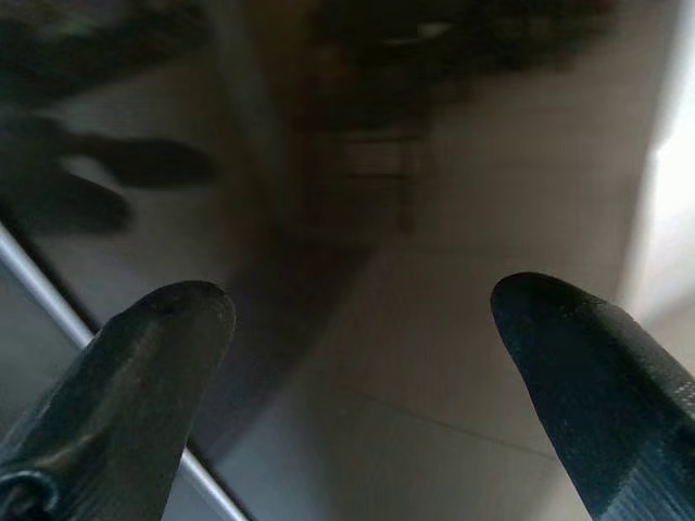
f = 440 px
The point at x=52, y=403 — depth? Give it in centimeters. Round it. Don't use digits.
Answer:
Six centimetres
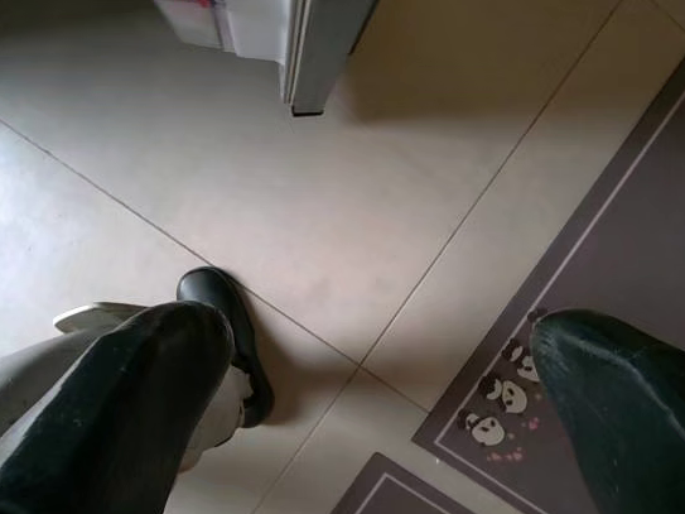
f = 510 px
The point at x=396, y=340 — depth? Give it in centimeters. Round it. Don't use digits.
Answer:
Sixty-three centimetres
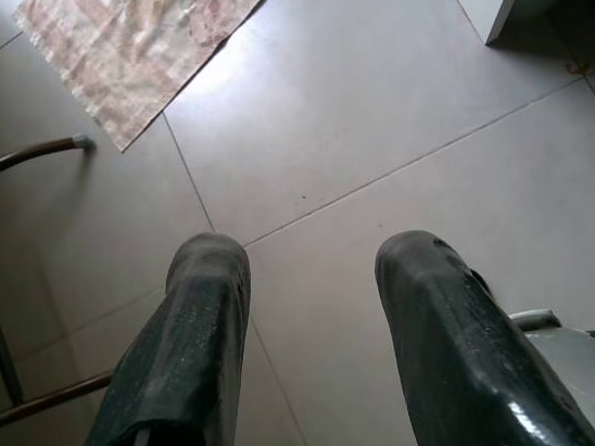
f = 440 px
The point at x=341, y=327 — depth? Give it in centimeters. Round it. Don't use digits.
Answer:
Sixty-seven centimetres
